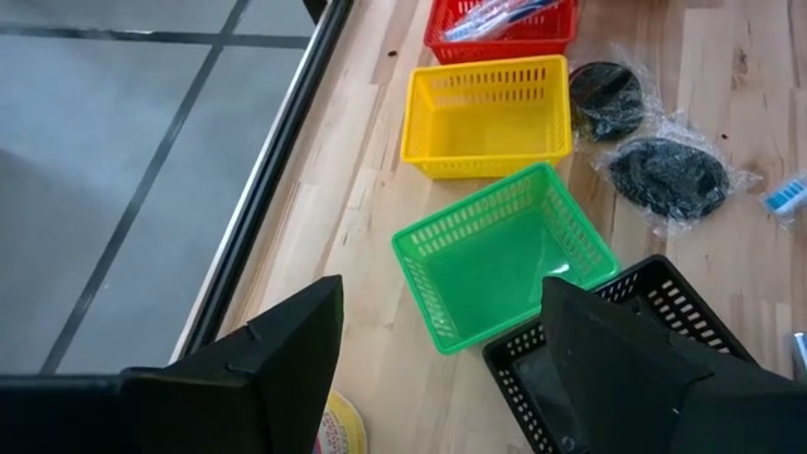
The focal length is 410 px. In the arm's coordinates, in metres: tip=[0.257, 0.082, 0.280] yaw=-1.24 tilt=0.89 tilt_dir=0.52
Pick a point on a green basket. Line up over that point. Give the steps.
Green basket: pixel (505, 260)
Spot straight below the gripper: (495, 412)
Gap right in the image ≈ 0.023 m
Gap up in the image ≈ 0.129 m
Image right, in the arm's axes = (cos(yaw), sin(yaw)) = (cos(-1.24), sin(-1.24)) = (0.325, -0.946)
Image up, in the arm's axes = (-sin(yaw), cos(yaw)) = (0.946, 0.325)
Move = gap right × image right + gap up × image up = 0.023 × (0.325, -0.946) + 0.129 × (0.946, 0.325) = (0.130, 0.020) m
New position = tip + move = (0.257, 0.082) + (0.130, 0.020) = (0.387, 0.102) m
Length of the move = √(0.130² + 0.020²) = 0.132 m
Lined up to begin with (within 0.02 m)? 0.132 ≥ 0.02, so no
